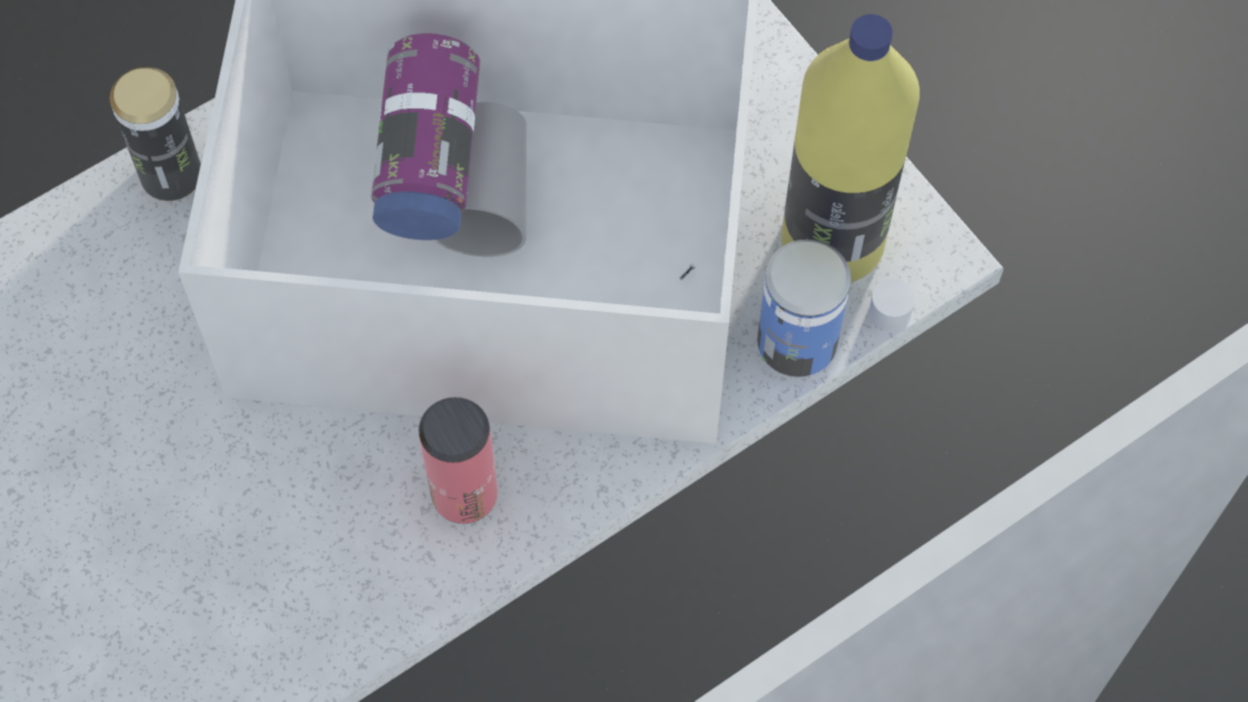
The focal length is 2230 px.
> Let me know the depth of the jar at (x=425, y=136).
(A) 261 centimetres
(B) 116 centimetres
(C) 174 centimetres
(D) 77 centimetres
C
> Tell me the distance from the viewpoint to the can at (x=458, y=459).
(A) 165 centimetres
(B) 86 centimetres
A
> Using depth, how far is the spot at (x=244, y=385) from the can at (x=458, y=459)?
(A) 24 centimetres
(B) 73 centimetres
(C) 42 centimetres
A
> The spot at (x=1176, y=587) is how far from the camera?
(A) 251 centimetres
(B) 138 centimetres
A
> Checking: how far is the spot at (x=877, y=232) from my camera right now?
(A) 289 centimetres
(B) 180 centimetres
B
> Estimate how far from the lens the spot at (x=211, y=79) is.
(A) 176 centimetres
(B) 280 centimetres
B
